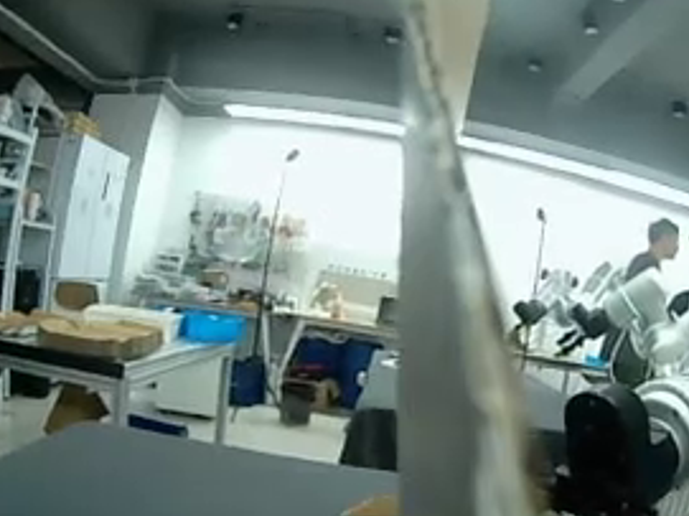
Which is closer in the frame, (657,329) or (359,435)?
(359,435)

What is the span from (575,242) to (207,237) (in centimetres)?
351.9

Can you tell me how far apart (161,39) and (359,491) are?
490.4cm

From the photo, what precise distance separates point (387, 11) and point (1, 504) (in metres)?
4.30

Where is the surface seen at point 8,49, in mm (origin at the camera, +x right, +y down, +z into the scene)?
(-2957, -1944, 3765)

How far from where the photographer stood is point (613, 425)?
13.70 inches

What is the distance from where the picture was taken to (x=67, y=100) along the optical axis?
432.9 centimetres

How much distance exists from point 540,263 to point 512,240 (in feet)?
1.68

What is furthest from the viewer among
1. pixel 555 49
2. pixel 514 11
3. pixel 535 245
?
pixel 535 245

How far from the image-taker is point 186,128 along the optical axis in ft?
16.71

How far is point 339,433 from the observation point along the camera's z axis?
11.710 feet

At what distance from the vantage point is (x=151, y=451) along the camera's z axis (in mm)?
665

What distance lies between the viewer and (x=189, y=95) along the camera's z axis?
15.615 feet

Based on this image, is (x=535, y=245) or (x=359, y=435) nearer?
(x=359, y=435)

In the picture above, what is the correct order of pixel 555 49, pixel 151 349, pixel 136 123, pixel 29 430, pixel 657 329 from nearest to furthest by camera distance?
pixel 657 329 < pixel 151 349 < pixel 29 430 < pixel 555 49 < pixel 136 123

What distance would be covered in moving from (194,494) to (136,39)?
4572 mm

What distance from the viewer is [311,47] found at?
15.054ft

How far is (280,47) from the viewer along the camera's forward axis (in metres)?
4.61

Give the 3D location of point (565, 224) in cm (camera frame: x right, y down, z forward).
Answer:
(212.6, -37.3, 489.5)

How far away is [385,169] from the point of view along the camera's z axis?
500.2cm

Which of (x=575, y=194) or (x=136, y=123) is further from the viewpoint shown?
(x=575, y=194)

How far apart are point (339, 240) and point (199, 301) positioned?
1.38m

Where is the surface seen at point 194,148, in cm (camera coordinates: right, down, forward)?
(-147.9, -110.4, 506.7)
